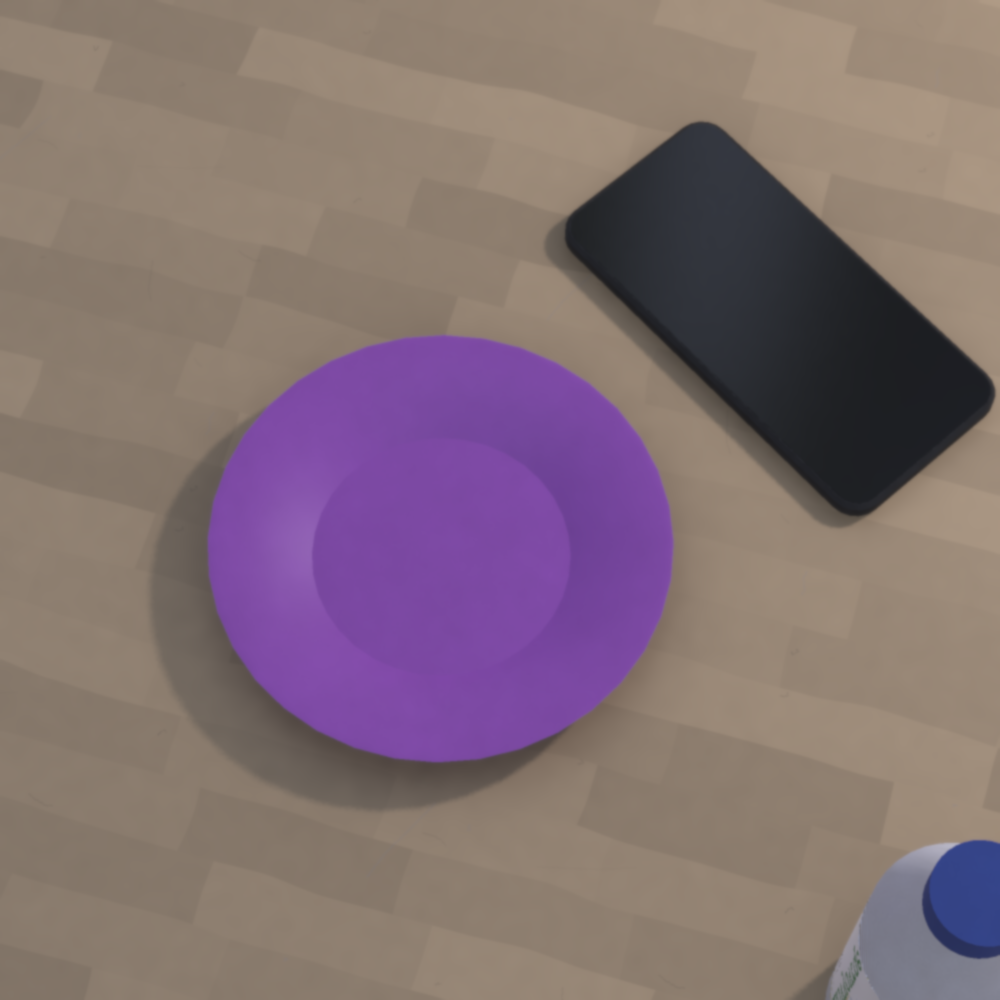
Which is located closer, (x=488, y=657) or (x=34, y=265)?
(x=488, y=657)

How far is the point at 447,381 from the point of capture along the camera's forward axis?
0.906 metres

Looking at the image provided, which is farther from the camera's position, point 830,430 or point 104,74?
point 104,74

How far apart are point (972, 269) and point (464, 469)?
0.666 feet

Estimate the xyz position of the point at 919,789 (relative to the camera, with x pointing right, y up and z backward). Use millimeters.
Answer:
(140, -96, -857)

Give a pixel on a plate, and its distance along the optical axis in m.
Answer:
(440, 548), 0.888 m

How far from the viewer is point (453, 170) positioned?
95.6cm

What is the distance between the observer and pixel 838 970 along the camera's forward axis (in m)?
0.798

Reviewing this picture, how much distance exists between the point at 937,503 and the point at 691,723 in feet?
0.396

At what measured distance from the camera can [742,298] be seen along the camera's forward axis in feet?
3.035

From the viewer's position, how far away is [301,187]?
95.3 cm

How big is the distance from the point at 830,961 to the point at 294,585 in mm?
219

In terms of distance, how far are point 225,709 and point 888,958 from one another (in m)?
0.252

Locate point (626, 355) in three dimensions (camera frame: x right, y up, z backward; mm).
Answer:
(45, 52, -924)

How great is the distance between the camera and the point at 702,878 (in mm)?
844

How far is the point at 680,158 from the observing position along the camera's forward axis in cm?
94.9

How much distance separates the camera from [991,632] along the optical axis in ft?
2.889
